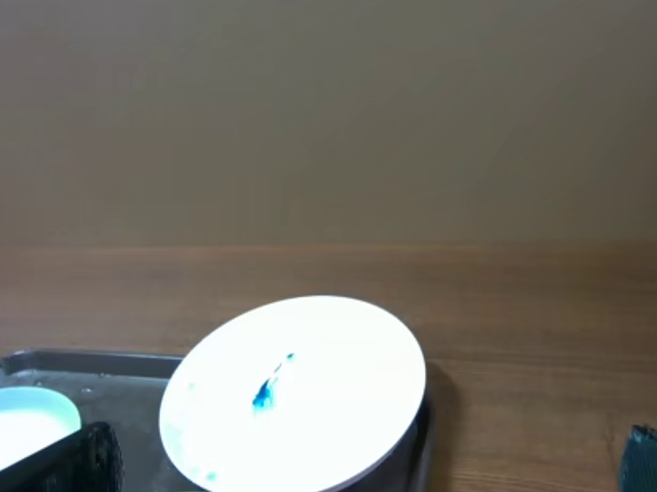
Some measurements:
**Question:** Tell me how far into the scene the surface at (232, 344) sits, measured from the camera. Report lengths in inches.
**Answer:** 16.2

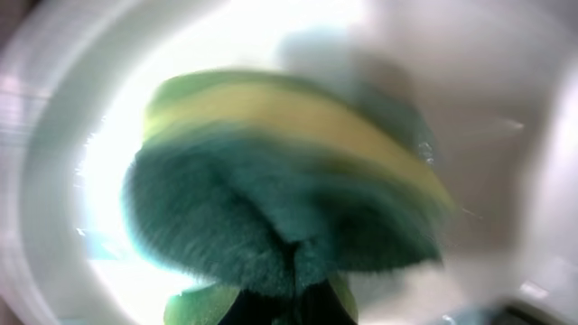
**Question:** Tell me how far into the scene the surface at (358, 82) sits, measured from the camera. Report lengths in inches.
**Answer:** 2.9

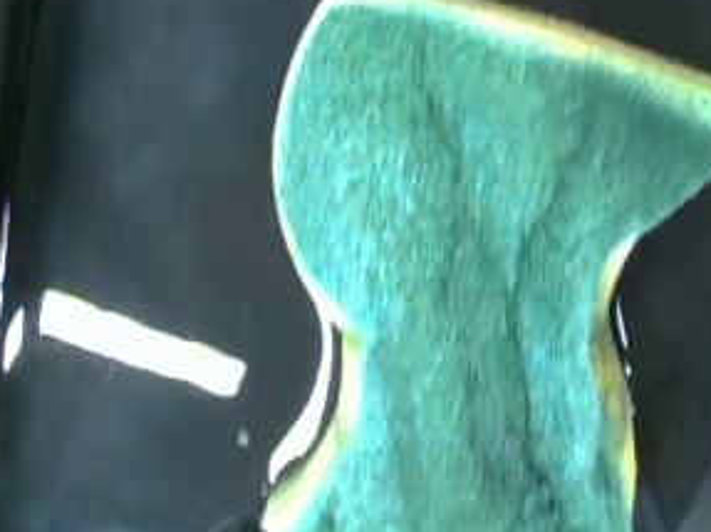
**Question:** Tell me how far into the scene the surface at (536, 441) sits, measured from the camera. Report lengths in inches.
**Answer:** 5.3

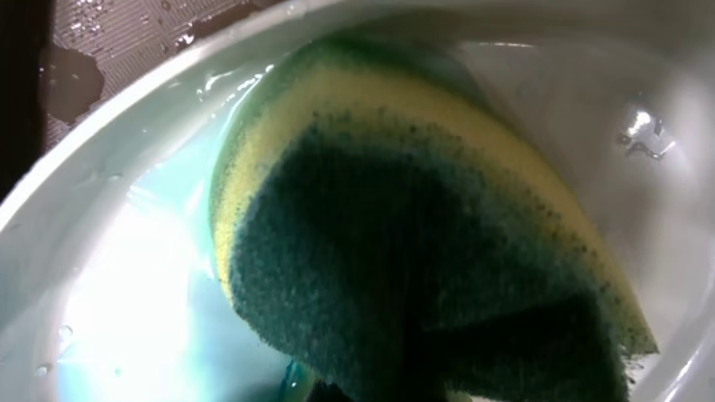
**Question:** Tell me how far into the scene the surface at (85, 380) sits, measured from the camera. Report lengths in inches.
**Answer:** 3.8

